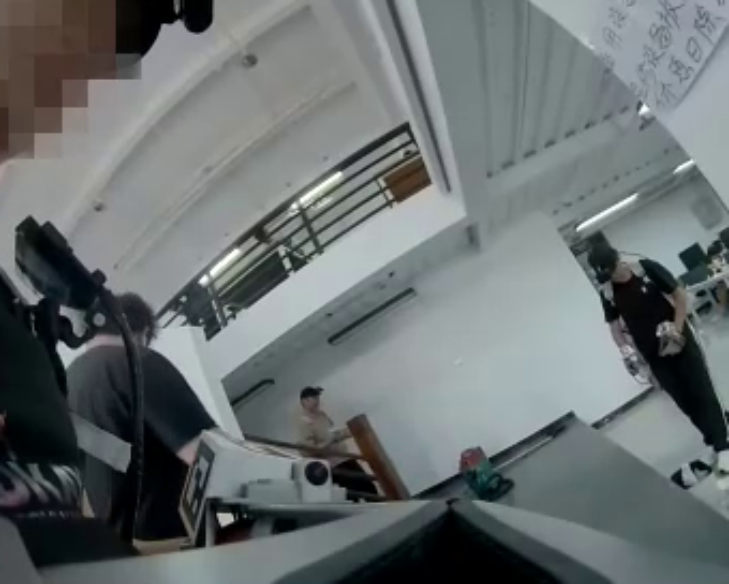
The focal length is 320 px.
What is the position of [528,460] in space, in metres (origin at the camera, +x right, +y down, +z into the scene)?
(1.554, 1.651, 2.618)

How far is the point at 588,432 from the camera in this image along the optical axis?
92.96 inches

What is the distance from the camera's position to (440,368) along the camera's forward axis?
3568 millimetres

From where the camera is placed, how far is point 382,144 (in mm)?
3525

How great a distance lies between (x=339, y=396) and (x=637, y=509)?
10.744 ft

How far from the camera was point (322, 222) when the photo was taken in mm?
3648

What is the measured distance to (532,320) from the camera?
3.373 metres

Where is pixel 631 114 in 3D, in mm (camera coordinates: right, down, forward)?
(2613, -2021, 2526)

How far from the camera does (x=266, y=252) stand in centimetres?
373.5

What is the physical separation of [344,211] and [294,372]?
2022 mm

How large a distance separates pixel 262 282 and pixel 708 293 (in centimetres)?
577.9

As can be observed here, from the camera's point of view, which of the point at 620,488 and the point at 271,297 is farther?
the point at 271,297

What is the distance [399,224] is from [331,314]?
49.02 inches

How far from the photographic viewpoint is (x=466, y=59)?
154.1 cm

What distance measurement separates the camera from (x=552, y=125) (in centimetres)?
247.1

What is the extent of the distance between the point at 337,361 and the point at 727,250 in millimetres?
5216

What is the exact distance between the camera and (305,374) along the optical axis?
4.036m

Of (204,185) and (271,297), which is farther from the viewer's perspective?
(204,185)

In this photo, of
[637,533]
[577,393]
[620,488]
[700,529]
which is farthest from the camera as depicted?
[577,393]

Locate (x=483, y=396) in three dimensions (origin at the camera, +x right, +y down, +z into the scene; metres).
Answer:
(1.311, 1.166, 3.346)

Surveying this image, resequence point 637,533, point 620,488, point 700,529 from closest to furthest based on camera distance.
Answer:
1. point 700,529
2. point 637,533
3. point 620,488

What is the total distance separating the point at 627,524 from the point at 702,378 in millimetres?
1002

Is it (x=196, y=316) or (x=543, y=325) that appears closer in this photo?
(x=543, y=325)
